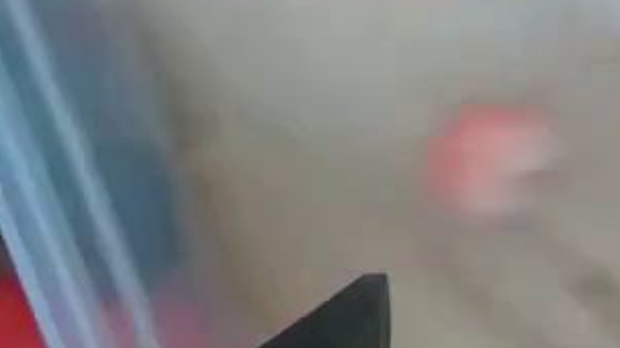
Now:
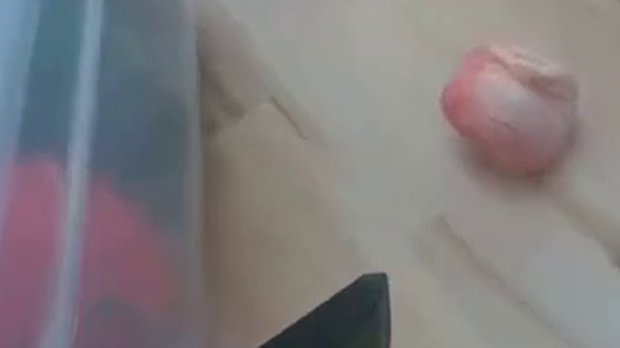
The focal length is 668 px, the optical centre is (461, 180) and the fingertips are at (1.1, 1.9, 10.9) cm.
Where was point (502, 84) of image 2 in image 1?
[490, 160]
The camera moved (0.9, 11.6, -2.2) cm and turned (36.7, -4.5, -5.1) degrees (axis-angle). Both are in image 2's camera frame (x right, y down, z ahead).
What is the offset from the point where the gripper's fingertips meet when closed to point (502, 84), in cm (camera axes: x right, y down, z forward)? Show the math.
In image 1: (490, 160)
Lens distortion: small
Corrected for the turn = (490, 160) rotated by (-36.7, 4.5, 5.1) degrees = (537, 655)
Disparity in y = 655 - 84 = 571 px
Pixels from centre = 655 - 180 = 475 px
Depth = (focal length * move down - pixels from centre * move ahead) / disparity = (668 * 11.6 - 475 * (-2.2)) / 571 = (7748.8 - (-1045)) / 571 = 8793.8 / 571 = 15.4 cm
Right of the camera = (x - centre x) * depth / focal length = (502 - 461) * 15.4 / 668 = 0.9 cm
Down from the camera = (y - centre y) * depth / focal length = (84 - 180) * 15.4 / 668 = -2.2 cm
Offset = (right, down, depth) - fingertips = (0.9, -2.2, 15.4) - (1.1, 1.9, 10.9) = (-0.2, -4.1, 4.5) cm
Is that point where the fingertips would close? no
